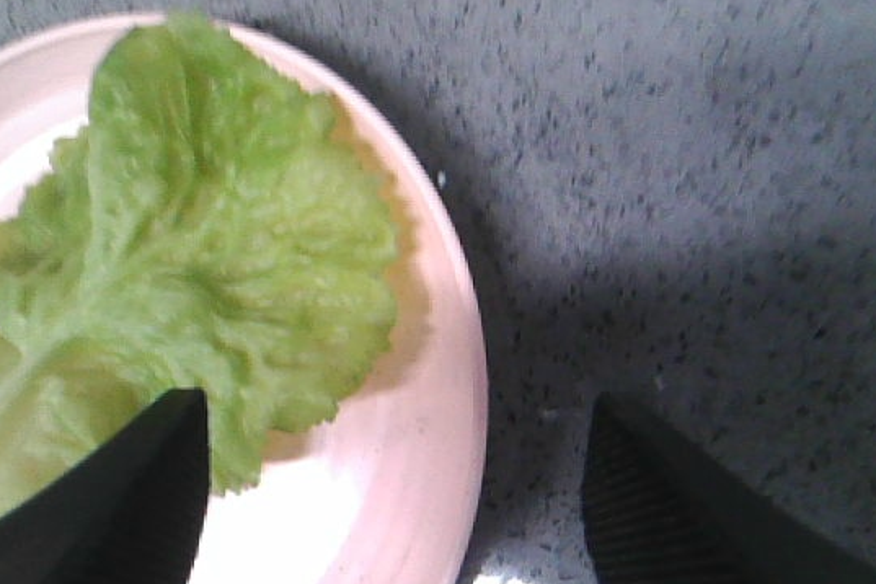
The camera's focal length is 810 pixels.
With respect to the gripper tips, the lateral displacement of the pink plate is 1.7 centimetres to the left.
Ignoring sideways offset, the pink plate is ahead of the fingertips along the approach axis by 5.2 centimetres.
